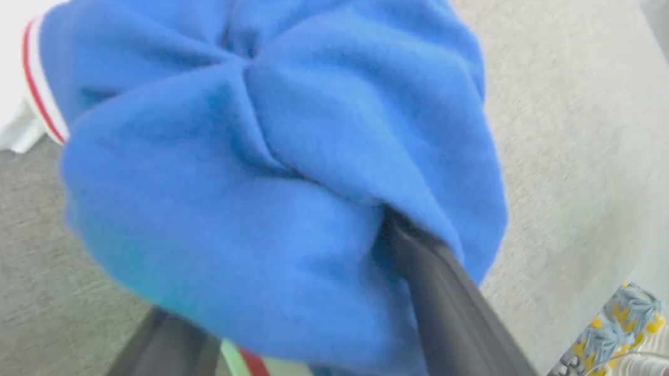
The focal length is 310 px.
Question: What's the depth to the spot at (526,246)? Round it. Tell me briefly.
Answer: 22 cm or so.

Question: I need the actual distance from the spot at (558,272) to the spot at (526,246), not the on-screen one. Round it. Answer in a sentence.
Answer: The distance is about 4 cm.

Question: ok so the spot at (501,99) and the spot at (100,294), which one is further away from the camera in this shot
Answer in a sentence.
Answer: The spot at (501,99) is the farther one.

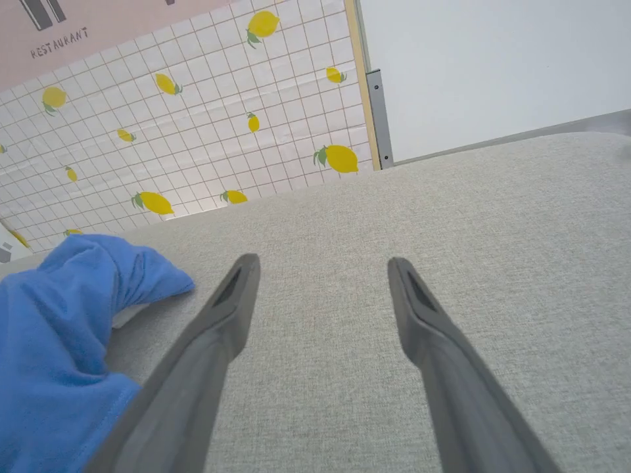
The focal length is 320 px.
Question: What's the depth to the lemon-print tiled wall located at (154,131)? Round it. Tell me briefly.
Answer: 87 cm or so.

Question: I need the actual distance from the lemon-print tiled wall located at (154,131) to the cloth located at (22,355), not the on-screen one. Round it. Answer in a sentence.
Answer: The distance is about 83 cm.

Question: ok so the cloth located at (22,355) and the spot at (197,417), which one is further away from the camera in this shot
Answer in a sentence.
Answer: The cloth located at (22,355) is the farther one.

